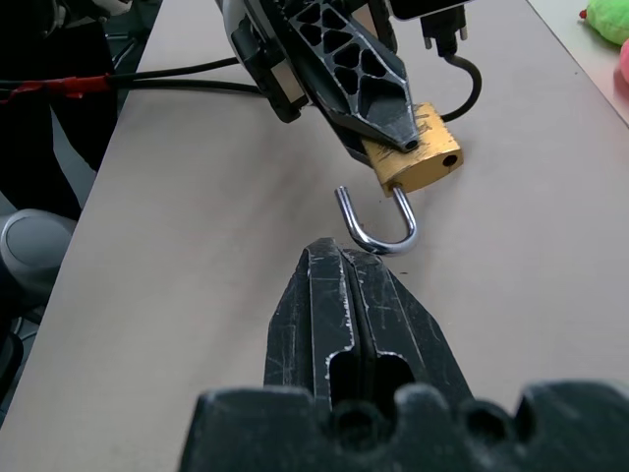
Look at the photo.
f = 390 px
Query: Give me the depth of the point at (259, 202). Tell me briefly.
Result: About 0.243 meters.
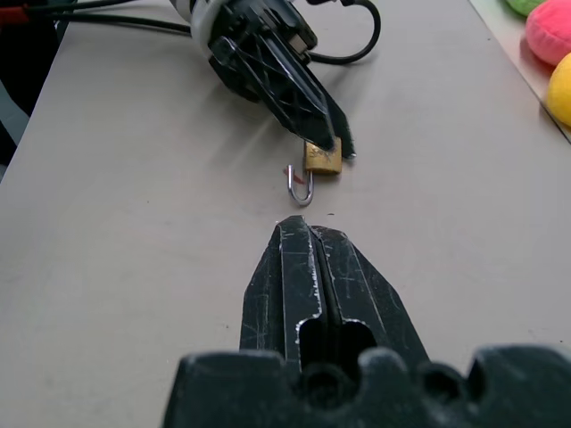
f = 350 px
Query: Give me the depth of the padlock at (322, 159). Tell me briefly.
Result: About 0.223 meters.
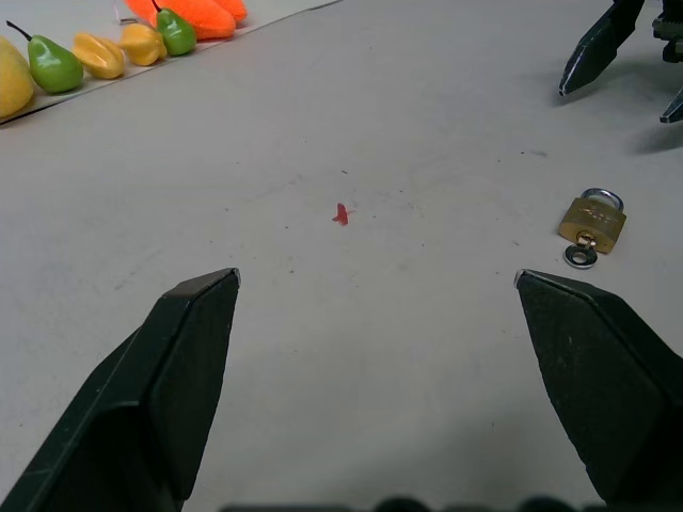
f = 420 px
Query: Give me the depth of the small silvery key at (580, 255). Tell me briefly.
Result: About 0.180 meters.
